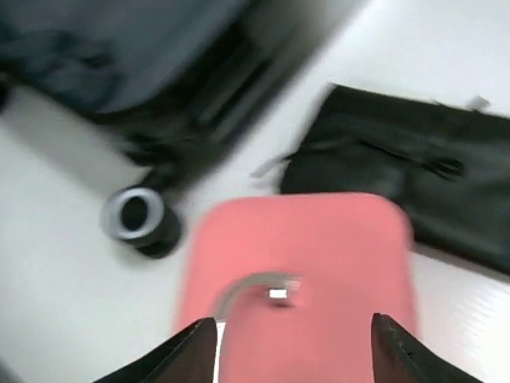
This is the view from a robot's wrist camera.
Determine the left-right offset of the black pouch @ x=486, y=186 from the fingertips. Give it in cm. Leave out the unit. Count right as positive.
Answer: +14.1
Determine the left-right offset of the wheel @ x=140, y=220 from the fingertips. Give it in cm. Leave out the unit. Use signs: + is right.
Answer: -13.8
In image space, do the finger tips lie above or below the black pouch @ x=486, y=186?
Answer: Below.
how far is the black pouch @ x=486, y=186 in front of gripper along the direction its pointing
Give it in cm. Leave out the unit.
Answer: 19.7
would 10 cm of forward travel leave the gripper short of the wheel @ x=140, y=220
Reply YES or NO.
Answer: YES.
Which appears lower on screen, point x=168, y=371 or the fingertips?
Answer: Point x=168, y=371.
